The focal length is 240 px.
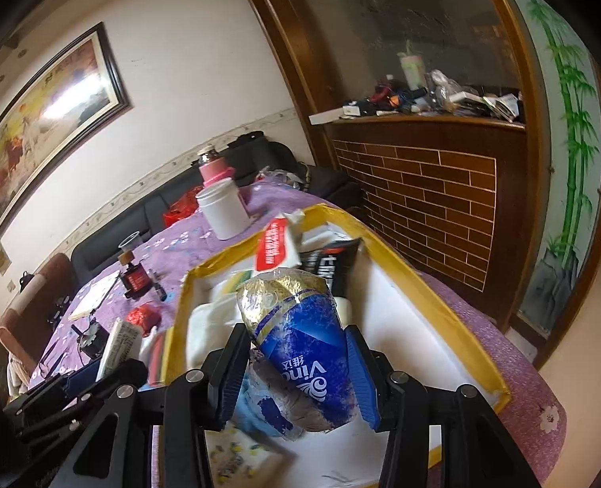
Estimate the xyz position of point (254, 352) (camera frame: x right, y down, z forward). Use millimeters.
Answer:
(-23, 54, 111)

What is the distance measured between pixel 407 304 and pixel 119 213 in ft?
6.583

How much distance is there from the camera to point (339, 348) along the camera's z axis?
105mm

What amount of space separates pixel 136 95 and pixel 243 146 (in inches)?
38.49

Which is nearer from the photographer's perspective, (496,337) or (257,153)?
(496,337)

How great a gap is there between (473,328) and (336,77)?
157.2 cm

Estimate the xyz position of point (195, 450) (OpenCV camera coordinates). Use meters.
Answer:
(-0.026, 0.052, 0.040)

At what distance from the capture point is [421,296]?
17.0cm

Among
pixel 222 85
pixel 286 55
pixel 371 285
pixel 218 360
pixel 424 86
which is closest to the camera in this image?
pixel 218 360

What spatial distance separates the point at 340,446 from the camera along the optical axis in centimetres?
12.0

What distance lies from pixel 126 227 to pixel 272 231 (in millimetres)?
1601

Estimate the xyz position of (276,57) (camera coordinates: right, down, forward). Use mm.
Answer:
(-151, -1312, 1328)

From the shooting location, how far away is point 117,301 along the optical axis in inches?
17.33

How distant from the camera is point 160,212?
140.8cm

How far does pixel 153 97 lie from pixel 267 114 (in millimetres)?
905

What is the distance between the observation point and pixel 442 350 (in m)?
0.149

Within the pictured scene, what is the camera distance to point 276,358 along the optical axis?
0.103 m

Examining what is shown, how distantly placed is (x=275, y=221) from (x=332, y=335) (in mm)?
208

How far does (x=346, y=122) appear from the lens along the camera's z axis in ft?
3.451

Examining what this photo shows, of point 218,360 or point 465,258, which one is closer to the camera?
point 218,360

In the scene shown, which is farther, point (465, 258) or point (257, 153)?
point (257, 153)

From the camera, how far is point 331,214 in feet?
1.061

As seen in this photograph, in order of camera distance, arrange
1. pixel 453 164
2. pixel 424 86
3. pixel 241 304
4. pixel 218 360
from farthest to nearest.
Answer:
pixel 424 86
pixel 453 164
pixel 241 304
pixel 218 360
